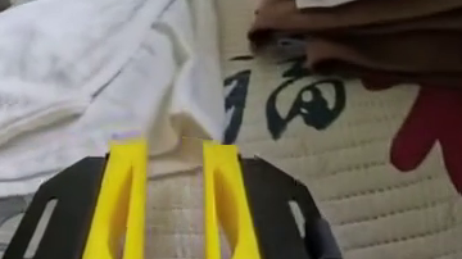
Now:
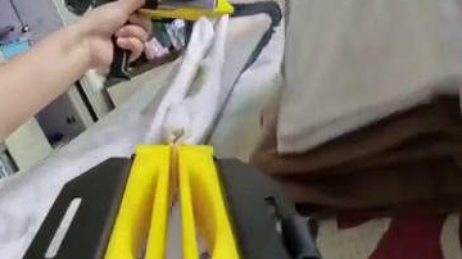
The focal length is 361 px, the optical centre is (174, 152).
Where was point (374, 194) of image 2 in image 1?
[405, 58]
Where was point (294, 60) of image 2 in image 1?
out of view
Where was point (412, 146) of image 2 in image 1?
[460, 16]
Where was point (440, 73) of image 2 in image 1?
out of view
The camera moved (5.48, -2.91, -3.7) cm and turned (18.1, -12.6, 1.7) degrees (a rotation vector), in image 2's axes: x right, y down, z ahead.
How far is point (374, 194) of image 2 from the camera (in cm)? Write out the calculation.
In image 1: (405, 58)
Lens distortion: too large to triangulate
Depth ≈ 19.2 cm
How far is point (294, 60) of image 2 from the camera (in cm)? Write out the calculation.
In image 1: out of view, so can't triangulate
Depth ≈ 24.1 cm
